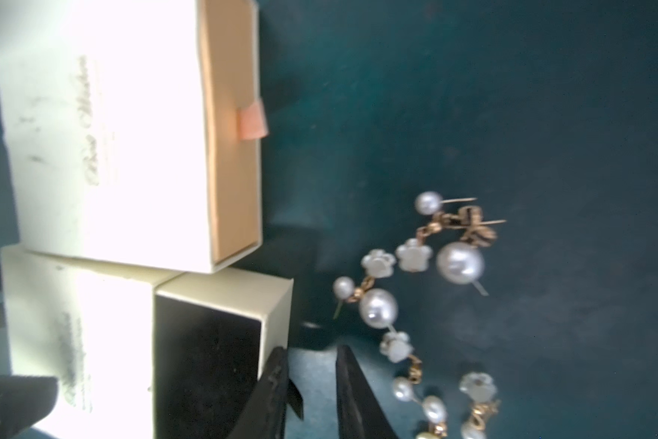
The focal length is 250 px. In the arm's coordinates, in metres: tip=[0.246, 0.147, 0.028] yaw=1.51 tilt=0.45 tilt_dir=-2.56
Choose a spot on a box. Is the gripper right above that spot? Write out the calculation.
Box: at (155, 343)
Where the gripper would land: (314, 335)
Error right in the picture ≈ -0.052 m
Error up in the picture ≈ 0.008 m (measured in the arm's xy plane; from this camera angle, the point appears below the landing spot)
Picture right, in the arm's axes = (cos(yaw), sin(yaw)) = (cos(1.51), sin(1.51)) = (0.061, 0.998)
Picture up, in the arm's axes = (-sin(yaw), cos(yaw)) = (-0.998, 0.061)
Move = error right × picture right + error up × picture up = -0.052 × (0.061, 0.998) + 0.008 × (-0.998, 0.061) = (-0.011, -0.051) m
New position = tip + move = (0.246, 0.147) + (-0.011, -0.051) = (0.235, 0.096) m
Distance to move = √((-0.011)² + (-0.051)²) = 0.052 m
Lined up (within 0.02 m)? 0.052 ≥ 0.02, so no
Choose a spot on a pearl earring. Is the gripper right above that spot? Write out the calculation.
Pearl earring: at (477, 385)
Where the gripper would land: (314, 335)
Error right in the picture ≈ 0.065 m
Error up in the picture ≈ -0.008 m
Picture right, in the arm's axes = (cos(yaw), sin(yaw)) = (cos(1.51), sin(1.51)) = (0.061, 0.998)
Picture up, in the arm's axes = (-sin(yaw), cos(yaw)) = (-0.998, 0.061)
Move = error right × picture right + error up × picture up = 0.065 × (0.061, 0.998) + (-0.008) × (-0.998, 0.061) = (0.012, 0.064) m
New position = tip + move = (0.246, 0.147) + (0.012, 0.064) = (0.258, 0.211) m
Distance to move = √(0.012² + 0.064²) = 0.065 m
Lined up (within 0.02 m)? 0.065 ≥ 0.02, so no
